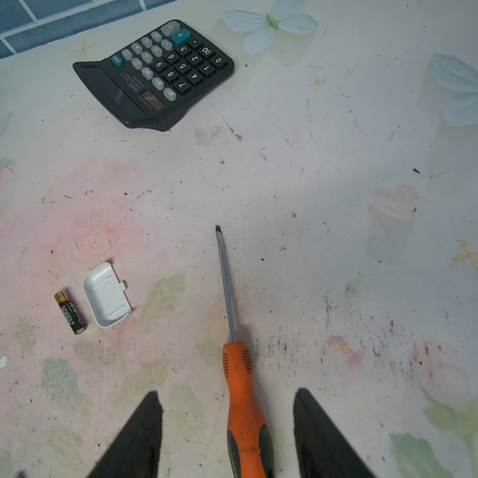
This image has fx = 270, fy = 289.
**If the left and right halves of the photo were swapped, would the battery at pixel (77, 322) end up in the left half?**
no

**To move the battery at pixel (77, 322) closer to the middle of the picture, which way would it have to go, right or left?**
right

